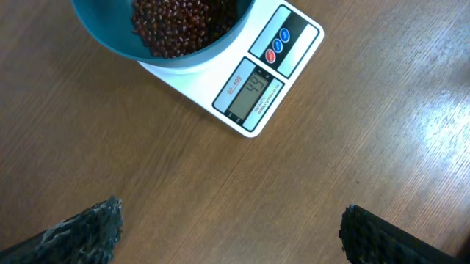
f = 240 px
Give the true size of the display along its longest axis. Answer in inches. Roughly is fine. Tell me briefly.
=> It measures roughly 2 inches.
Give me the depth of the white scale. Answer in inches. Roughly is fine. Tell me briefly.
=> Roughly 11 inches.
